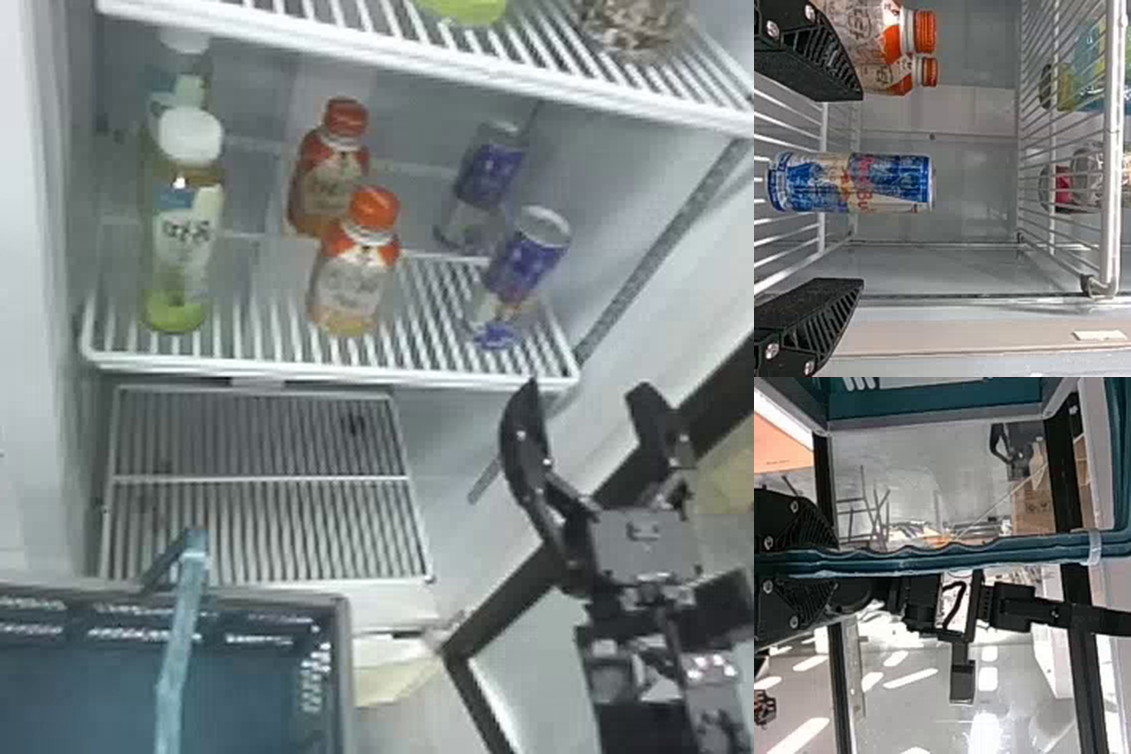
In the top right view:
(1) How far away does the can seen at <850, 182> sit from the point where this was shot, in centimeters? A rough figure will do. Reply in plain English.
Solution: The camera is separated from the can seen at <850, 182> by 28 cm.
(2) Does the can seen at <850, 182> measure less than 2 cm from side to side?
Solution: no
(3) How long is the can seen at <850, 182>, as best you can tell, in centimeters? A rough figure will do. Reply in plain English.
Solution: The actual length of the can seen at <850, 182> is close to 14 cm.
